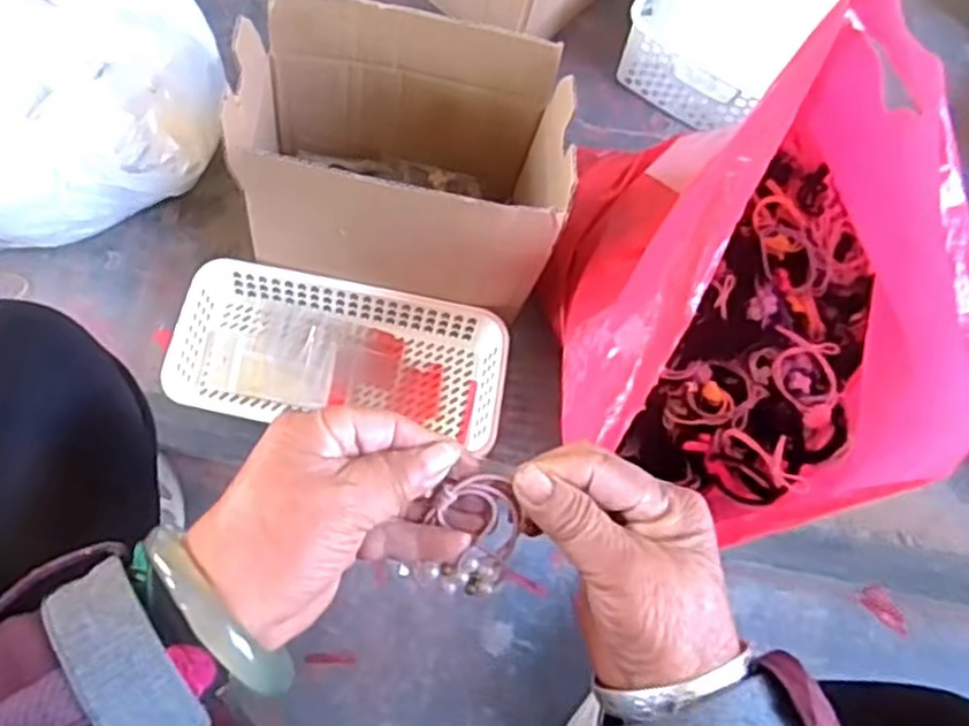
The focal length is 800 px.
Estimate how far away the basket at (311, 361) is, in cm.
67.0
